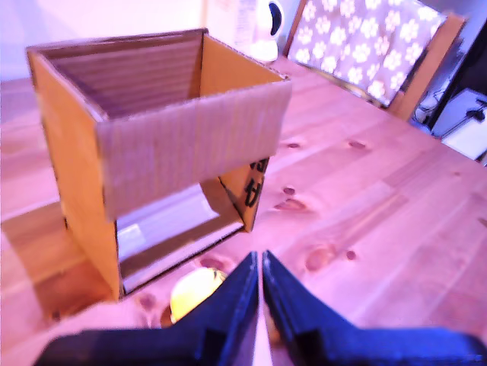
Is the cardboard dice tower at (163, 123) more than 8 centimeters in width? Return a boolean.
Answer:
True
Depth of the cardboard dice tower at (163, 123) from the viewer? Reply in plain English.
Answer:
About 20.0 centimeters from the camera.
